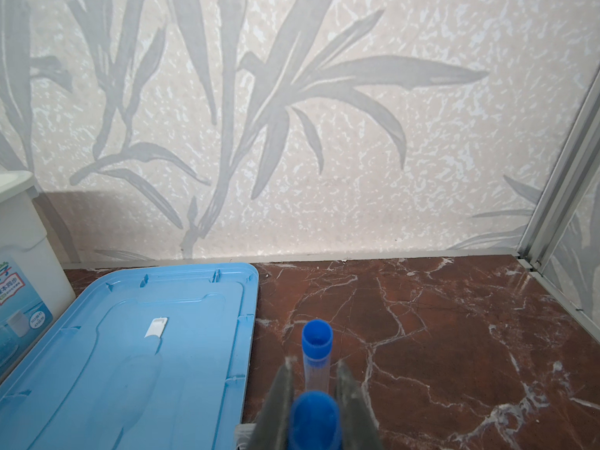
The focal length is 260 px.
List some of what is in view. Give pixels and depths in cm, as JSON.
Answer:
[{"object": "blue-capped test tube", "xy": [315, 420], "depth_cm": 7.7}]

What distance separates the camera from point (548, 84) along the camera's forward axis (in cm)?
33.6

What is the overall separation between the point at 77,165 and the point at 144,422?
35.8cm

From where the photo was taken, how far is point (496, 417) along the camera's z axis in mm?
236

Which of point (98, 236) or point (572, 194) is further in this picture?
point (98, 236)

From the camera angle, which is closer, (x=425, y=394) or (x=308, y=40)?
(x=425, y=394)

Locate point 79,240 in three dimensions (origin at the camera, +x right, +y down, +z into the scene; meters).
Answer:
(-0.385, 0.025, 0.476)

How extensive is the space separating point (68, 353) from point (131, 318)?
66mm

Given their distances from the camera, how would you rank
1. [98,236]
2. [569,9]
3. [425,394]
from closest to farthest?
[425,394]
[569,9]
[98,236]

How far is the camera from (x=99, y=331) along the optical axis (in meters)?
0.335

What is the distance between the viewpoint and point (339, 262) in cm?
42.2

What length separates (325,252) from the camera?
1.548 ft

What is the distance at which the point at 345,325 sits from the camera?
0.328 metres

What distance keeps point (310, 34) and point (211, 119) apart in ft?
0.549

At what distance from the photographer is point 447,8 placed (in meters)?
0.305

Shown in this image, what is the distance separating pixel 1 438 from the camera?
0.246 metres

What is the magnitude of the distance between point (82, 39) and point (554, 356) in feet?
2.133

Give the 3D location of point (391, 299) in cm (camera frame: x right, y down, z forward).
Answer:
(12.6, 9.6, 35.5)
